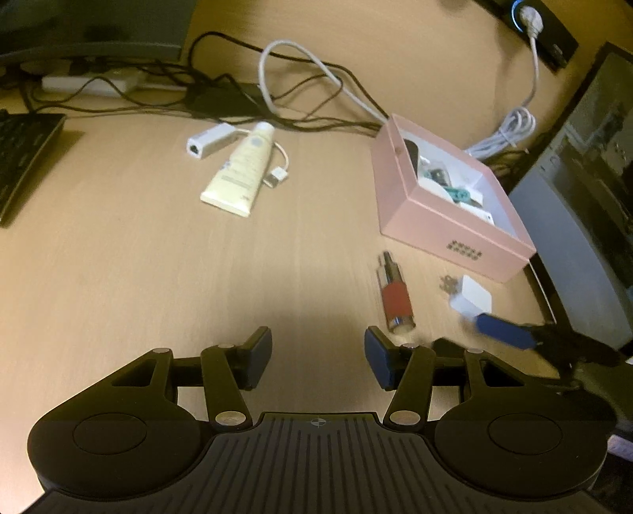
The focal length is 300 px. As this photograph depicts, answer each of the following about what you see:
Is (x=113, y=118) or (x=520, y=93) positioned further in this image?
(x=520, y=93)

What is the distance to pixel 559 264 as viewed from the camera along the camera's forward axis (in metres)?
0.327

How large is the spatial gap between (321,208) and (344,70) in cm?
23.9

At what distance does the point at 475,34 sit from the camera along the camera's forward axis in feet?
0.997

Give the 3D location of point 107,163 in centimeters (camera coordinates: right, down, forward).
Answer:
(-20.7, -9.7, 22.5)

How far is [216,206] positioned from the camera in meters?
0.242

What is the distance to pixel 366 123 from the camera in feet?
1.386

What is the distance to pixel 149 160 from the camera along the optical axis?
0.810ft

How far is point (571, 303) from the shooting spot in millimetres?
295

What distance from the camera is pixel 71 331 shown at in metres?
0.136

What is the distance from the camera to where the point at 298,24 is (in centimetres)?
31.1

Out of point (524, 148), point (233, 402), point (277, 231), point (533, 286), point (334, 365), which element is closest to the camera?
point (233, 402)

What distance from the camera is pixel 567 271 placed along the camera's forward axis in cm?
31.0

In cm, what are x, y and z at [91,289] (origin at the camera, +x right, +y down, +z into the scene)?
(-15.4, 1.8, 15.7)

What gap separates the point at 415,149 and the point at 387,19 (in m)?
0.202

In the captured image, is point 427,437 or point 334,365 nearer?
point 427,437

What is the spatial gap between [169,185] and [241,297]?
0.424ft

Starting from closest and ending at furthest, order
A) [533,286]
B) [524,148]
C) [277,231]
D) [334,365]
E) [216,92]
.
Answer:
[334,365] → [277,231] → [216,92] → [533,286] → [524,148]

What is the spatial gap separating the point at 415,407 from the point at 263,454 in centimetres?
3.8

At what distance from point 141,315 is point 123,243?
2.46 inches

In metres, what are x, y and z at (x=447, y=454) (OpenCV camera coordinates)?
(0.025, 0.038, 0.045)

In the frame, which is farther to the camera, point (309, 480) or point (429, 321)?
point (429, 321)

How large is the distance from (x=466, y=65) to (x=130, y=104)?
0.498 m
